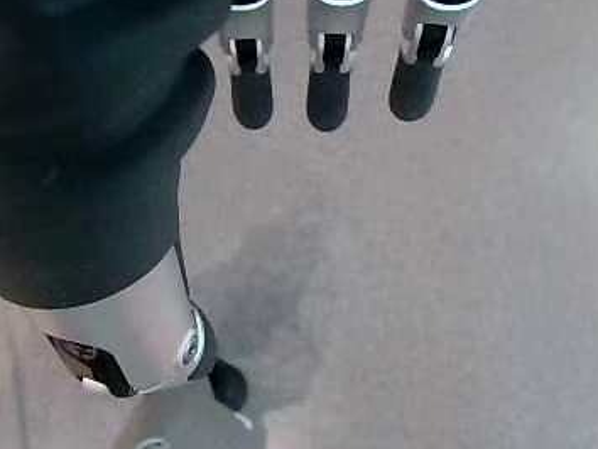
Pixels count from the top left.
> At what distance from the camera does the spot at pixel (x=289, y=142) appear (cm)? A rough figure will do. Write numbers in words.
Sixty-three centimetres.
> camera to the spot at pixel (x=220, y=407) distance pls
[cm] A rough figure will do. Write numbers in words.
Forty-two centimetres.
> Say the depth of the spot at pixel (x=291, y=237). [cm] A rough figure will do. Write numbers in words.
Sixty-two centimetres.
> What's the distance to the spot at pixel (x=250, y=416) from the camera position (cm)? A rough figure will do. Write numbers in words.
Fifty-eight centimetres.
